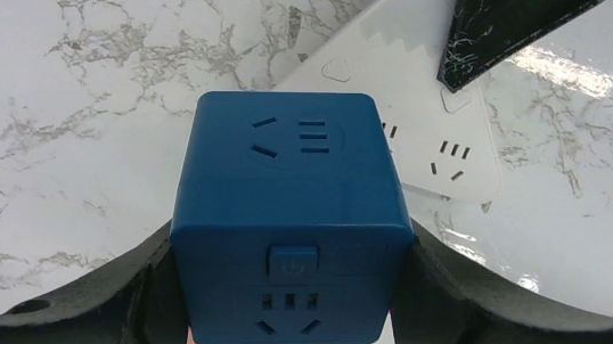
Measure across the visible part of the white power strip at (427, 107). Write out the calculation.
Physical span ≈ 12.4 cm
Endpoints: (352, 20), (499, 190)
Span in pixels = sqrt((499 - 352)^2 + (190 - 20)^2) = 225 px
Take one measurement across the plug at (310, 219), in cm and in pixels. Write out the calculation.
Physical span ≈ 5.6 cm
Endpoints: (172, 219), (408, 219)
Span in pixels = 408 - 172 = 236 px
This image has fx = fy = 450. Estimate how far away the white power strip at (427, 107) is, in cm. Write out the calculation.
Distance from the camera = focal length * physical span / span in pixels = 450 * 12.4 / 225 = 24.8 cm
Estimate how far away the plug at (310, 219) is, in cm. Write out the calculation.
Distance from the camera = focal length * physical span / span in pixels = 450 * 5.6 / 236 = 10.7 cm
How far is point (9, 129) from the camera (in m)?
0.323
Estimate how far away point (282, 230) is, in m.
0.105
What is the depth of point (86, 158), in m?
0.318
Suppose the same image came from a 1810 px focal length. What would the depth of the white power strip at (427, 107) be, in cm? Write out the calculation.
Distance from the camera = focal length * physical span / span in pixels = 1810 * 12.4 / 225 = 99.8 cm
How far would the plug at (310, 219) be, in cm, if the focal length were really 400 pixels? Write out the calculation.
Distance from the camera = focal length * physical span / span in pixels = 400 * 5.6 / 236 = 9.5 cm
